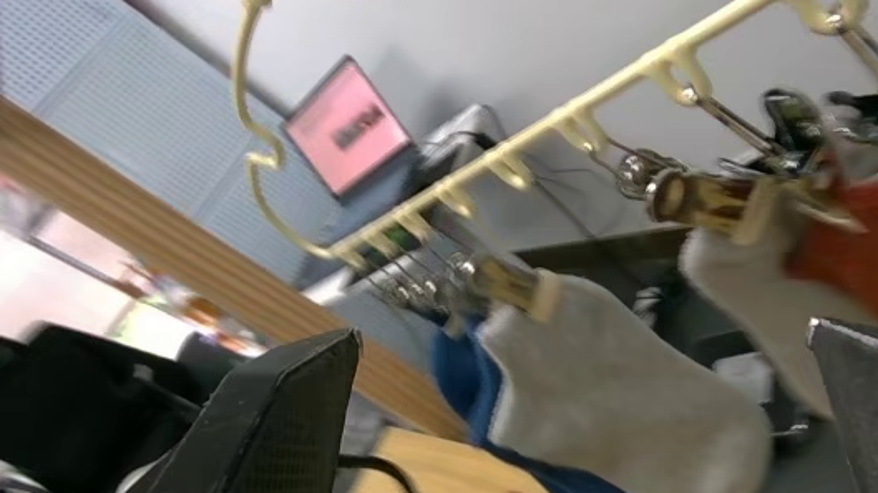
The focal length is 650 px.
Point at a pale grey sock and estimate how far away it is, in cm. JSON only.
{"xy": [599, 399], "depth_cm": 31.7}
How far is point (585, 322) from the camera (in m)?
0.30
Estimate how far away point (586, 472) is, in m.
0.33
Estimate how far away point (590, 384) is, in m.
0.31
